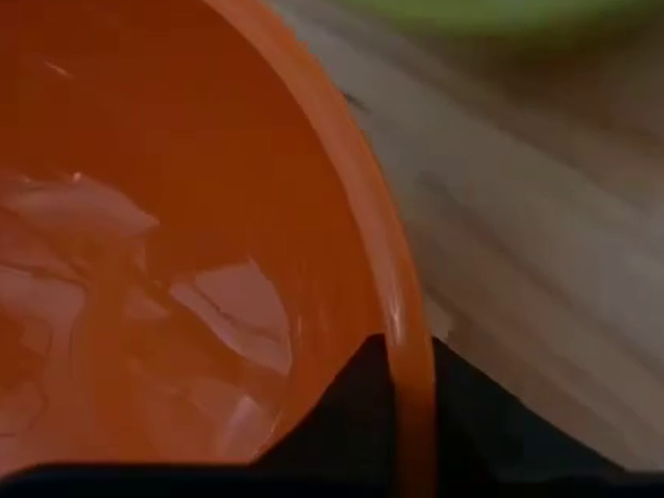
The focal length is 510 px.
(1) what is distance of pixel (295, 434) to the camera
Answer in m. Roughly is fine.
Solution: 0.06 m from the camera.
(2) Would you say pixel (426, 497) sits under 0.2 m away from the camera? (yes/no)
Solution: yes
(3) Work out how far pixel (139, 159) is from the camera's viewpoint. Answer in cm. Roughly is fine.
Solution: Its depth is about 16 cm.
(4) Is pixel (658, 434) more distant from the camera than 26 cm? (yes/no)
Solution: no
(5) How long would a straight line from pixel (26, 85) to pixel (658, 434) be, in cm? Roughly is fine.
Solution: About 23 cm apart.
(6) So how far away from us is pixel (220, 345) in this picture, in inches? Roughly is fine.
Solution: Close to 6 in.
